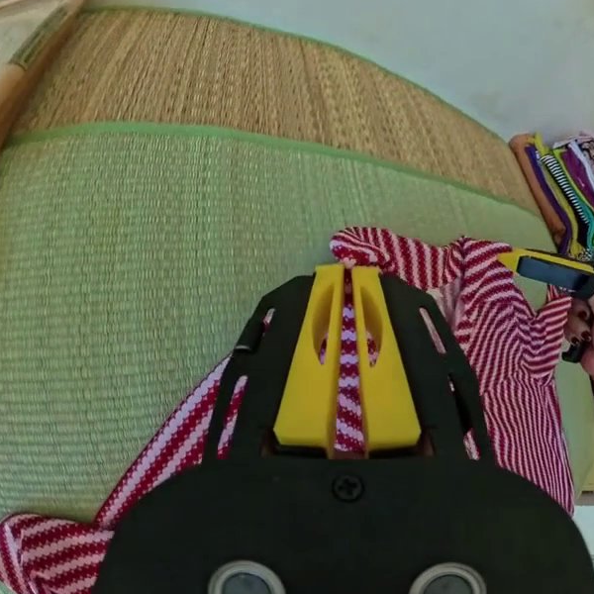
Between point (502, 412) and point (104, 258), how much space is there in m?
0.45

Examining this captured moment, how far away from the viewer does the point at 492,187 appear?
440 millimetres

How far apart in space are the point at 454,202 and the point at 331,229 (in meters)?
0.24

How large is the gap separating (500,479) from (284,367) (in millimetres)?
63

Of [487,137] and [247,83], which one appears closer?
[247,83]

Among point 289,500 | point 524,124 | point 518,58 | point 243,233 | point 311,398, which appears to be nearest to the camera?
point 289,500

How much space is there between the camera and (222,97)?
24.8cm

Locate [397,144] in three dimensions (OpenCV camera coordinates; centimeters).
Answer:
(13.7, -21.9, 34.3)

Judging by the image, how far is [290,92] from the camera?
11.33 inches

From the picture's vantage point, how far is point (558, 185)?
1.608ft

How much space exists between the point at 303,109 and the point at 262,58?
104 millimetres

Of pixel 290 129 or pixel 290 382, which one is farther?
pixel 290 129

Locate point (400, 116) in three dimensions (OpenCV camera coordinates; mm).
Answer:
(156, -290, 367)

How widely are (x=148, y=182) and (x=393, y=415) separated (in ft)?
0.77

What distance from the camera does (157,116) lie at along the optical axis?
0.717 feet

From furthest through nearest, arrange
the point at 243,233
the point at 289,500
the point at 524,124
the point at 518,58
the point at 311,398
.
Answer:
the point at 524,124 > the point at 518,58 > the point at 243,233 > the point at 311,398 > the point at 289,500

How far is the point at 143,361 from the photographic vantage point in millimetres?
177

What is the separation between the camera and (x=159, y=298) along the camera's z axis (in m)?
0.19

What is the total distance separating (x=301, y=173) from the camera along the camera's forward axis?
10.35 inches

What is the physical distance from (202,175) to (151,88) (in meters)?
0.13

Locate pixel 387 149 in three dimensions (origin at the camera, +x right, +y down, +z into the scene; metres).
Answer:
(0.116, -0.198, 0.328)

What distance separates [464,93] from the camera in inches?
17.54

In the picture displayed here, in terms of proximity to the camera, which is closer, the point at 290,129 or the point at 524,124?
the point at 290,129
